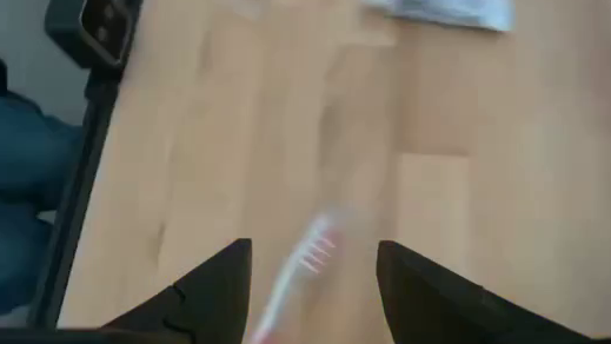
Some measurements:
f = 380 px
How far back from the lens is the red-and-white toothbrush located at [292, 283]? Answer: 8.7 in
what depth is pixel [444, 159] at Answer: 9.5 in
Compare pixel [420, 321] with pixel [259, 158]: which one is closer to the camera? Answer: pixel [420, 321]
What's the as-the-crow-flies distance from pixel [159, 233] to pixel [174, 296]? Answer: 7.1 in
